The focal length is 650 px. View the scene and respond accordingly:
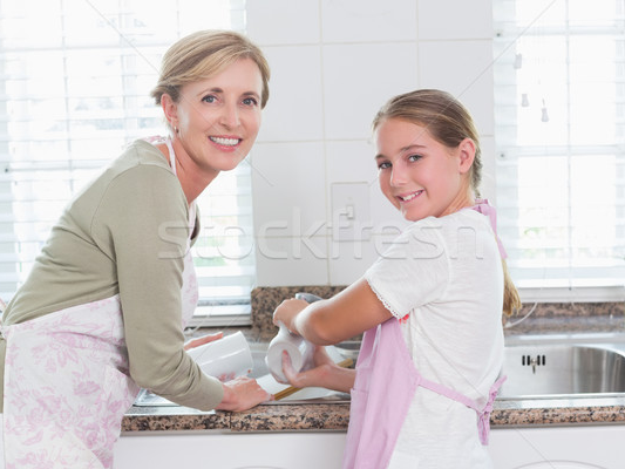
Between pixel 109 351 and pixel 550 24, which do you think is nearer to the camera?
pixel 109 351

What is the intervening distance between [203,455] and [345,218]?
71 cm

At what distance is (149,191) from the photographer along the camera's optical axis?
0.89 m

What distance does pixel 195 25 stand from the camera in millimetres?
1715

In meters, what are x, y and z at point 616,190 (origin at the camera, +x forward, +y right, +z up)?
(1.72, 0.81, 0.12)

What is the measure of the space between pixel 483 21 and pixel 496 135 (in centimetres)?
30

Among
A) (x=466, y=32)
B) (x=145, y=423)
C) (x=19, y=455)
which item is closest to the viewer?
(x=19, y=455)

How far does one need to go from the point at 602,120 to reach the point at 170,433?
133 centimetres

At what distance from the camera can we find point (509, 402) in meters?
1.14

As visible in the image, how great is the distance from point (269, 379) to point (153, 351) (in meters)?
0.45

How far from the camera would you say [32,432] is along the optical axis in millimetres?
918

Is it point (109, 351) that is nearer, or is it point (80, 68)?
point (109, 351)

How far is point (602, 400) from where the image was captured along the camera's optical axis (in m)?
1.14

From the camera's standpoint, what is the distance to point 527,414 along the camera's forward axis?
1.10 metres

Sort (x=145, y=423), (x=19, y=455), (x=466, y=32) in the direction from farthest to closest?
(x=466, y=32)
(x=145, y=423)
(x=19, y=455)

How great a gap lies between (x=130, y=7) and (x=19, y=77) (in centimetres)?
36

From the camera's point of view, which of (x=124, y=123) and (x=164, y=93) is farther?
(x=124, y=123)

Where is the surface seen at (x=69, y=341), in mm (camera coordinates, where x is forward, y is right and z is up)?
(940, -351, -155)

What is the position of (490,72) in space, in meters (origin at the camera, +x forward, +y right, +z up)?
(1.60, 0.44, 0.40)

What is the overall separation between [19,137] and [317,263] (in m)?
0.88

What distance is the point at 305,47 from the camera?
1.61m

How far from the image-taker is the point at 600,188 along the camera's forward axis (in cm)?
172

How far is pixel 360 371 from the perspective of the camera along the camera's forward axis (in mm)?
1057
